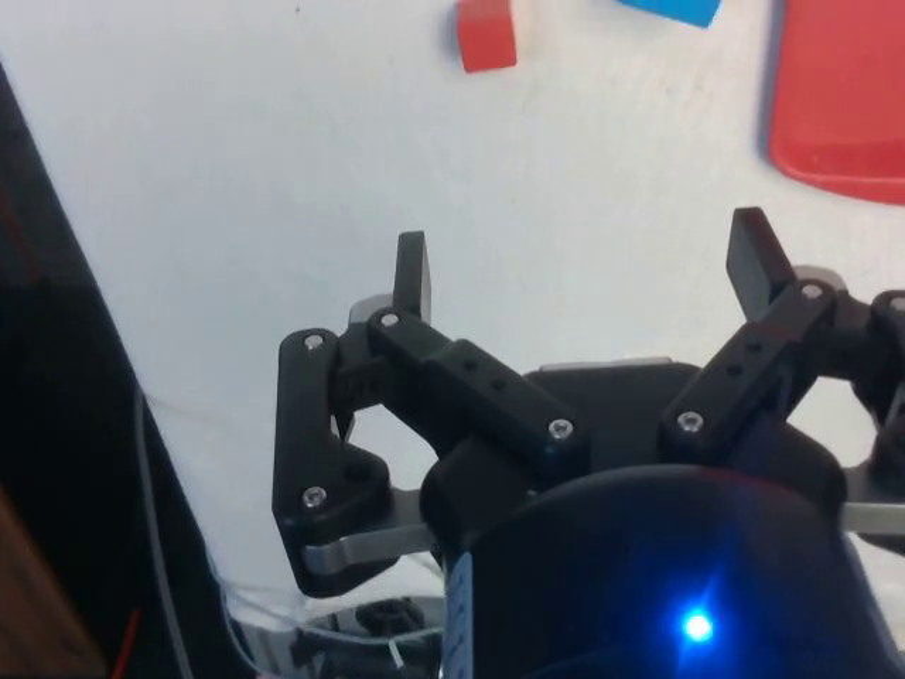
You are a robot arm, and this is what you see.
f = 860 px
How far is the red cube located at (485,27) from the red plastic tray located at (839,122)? 0.219 metres
